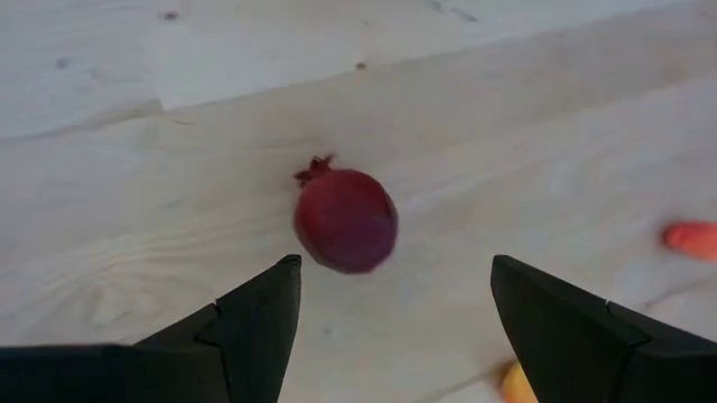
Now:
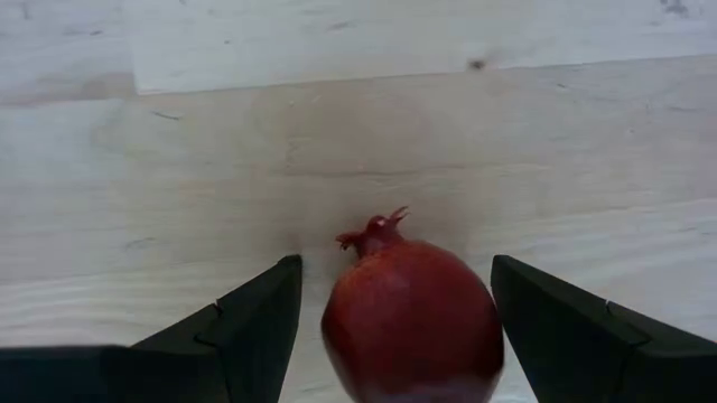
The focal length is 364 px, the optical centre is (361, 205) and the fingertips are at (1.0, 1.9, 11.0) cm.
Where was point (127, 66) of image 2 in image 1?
[154, 94]
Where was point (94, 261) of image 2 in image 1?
[143, 222]
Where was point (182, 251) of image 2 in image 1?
[201, 205]
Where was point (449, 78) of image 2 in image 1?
[346, 76]
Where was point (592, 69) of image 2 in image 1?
[432, 59]
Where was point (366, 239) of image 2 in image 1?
[311, 172]
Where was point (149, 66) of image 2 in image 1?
[168, 93]
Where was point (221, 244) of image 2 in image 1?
[225, 198]
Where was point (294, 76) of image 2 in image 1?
[255, 88]
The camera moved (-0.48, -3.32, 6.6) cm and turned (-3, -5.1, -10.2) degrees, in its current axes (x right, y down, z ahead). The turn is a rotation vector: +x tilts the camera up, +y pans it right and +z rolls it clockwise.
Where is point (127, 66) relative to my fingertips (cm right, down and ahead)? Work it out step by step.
Match in image 1: (154, 94)
Lens distortion: small
With the camera's turn undone = (154, 94) rotated by (3, 5.1, 10.2) degrees = (215, 47)
Disparity in x = 215 - 127 = 88 px
Pixels from centre = 215 - 361 = -146 px
Depth = (focal length · move right - pixels from centre · move ahead) / disparity = (364 · (-0.48) - (-146) · 6.6) / 88 = (-174.72 - (-963.6)) / 88 = 788.88 / 88 = 9.0 cm
Right of the camera ≈ -5.9 cm
Down from the camera ≈ -3.5 cm
From the fingertips = (right, down, depth) - fingertips = (-5.9, -3.5, 9.0) - (1.0, 1.9, 11.0) = (-6.9, -5.4, -2.0) cm
Would the fingertips close on that exact spot? no
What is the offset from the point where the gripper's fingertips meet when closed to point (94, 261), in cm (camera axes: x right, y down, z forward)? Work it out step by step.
Match in image 1: (143, 222)
Lens distortion: small
With the camera's turn undone = (143, 222) rotated by (3, 5.1, 10.2) degrees = (187, 168)
Disparity in x = 187 - 94 = 93 px
Pixels from centre = 187 - 361 = -174 px
Depth = (focal length · move right - pixels from centre · move ahead) / disparity = (364 · (-0.48) - (-174) · 6.6) / 93 = (-174.72 - (-1148.4)) / 93 = 973.68 / 93 = 10.5 cm
Right of the camera = (x - centre x) · depth / focal length = (94 - 361) · 10.5 / 364 = -7.7 cm
Down from the camera = (y - centre y) · depth / focal length = (261 - 205) · 10.5 / 364 = 1.6 cm
From the fingertips = (right, down, depth) - fingertips = (-7.7, 1.6, 10.5) - (1.0, 1.9, 11.0) = (-8.7, -0.3, -0.5) cm
Would the fingertips close on that exact spot? no
